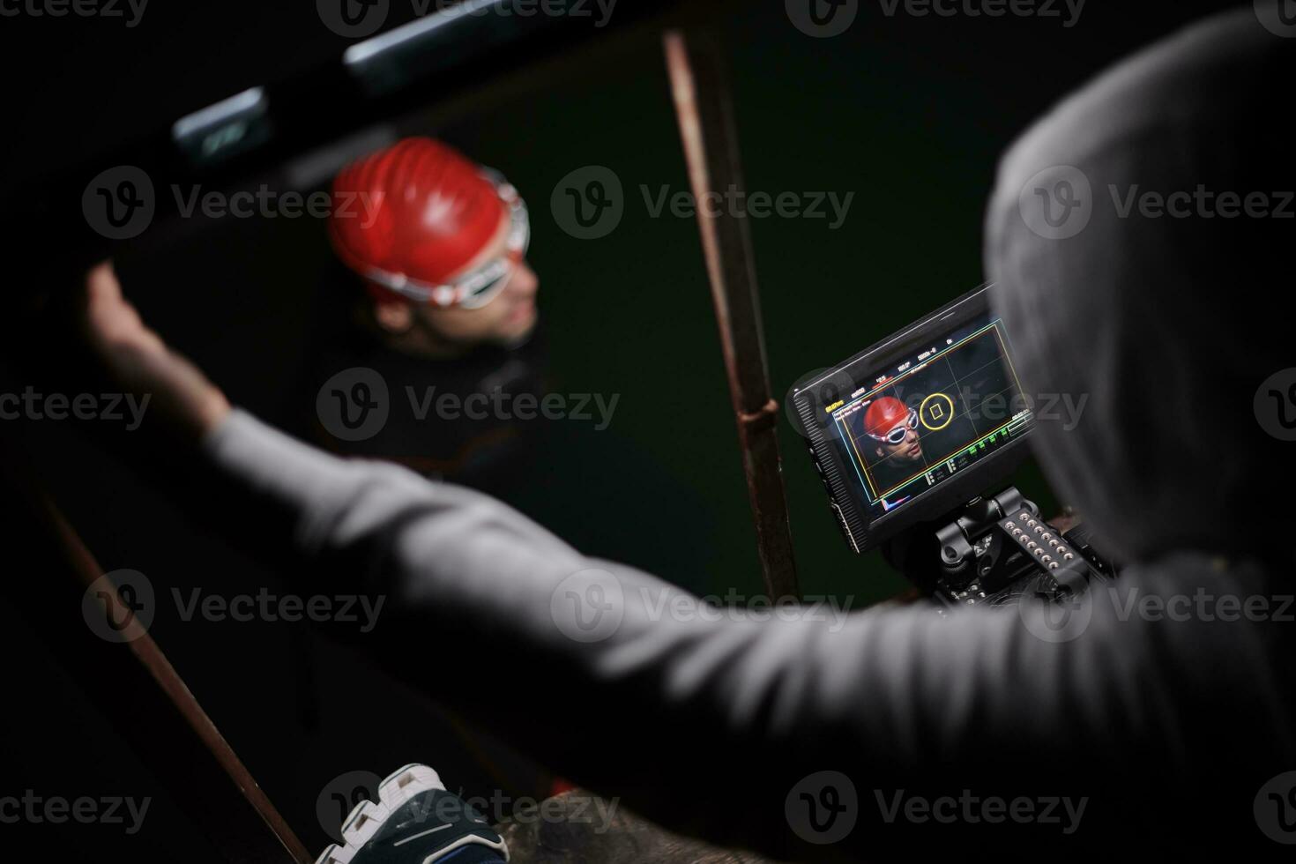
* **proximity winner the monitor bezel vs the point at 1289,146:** the point at 1289,146
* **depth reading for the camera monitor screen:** 94.8 cm
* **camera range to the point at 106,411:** 48.3 cm
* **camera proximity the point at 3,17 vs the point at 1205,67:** the point at 1205,67
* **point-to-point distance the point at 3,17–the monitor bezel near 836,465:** 55.1 cm
